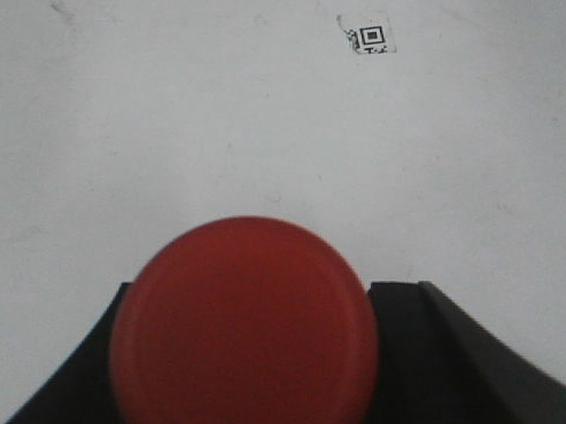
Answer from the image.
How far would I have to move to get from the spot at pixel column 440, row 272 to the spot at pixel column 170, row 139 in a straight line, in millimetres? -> Approximately 89 millimetres
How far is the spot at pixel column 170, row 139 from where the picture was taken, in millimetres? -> Approximately 176 millimetres
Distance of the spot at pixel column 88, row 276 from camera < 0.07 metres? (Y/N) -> N
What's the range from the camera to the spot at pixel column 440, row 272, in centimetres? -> Approximately 16.1 centimetres
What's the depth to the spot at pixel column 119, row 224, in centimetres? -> Approximately 16.6 centimetres
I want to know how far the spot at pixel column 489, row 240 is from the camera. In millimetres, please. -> Approximately 164 millimetres
